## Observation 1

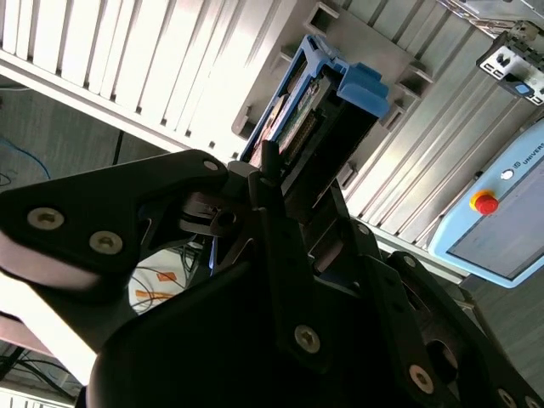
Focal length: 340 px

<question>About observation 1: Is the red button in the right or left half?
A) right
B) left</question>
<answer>A) right</answer>
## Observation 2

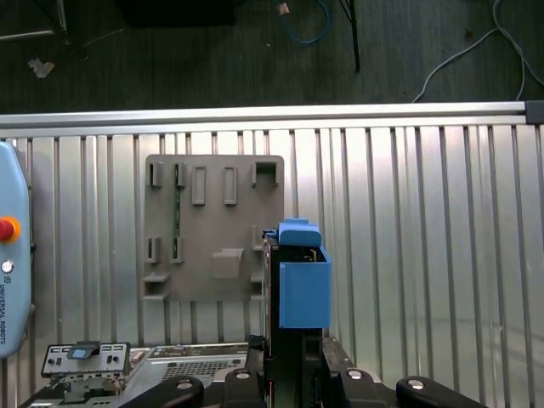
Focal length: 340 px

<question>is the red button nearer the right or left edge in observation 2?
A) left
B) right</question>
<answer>A) left</answer>
